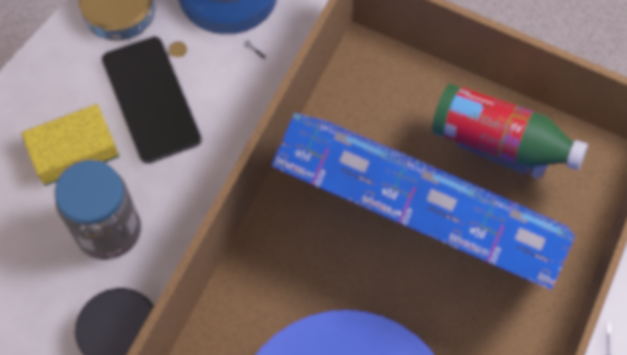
Query: distance from camera to pixel x=451, y=323? In feet, please. Number only.
Result: 3.9
Query: Find the depth of the phone at x=152, y=100. In feet, please. Number only.
Result: 4.2
Query: Can you tell how far the box at x=424, y=198 is from the camera? In feet, please. Number only.
Result: 3.5
Query: How much distance separates the camera from pixel x=150, y=113? In feet, please. Number only.
Result: 4.2
Query: What is the distance between the camera and pixel x=75, y=338? In feet, please. Number only.
Result: 3.8
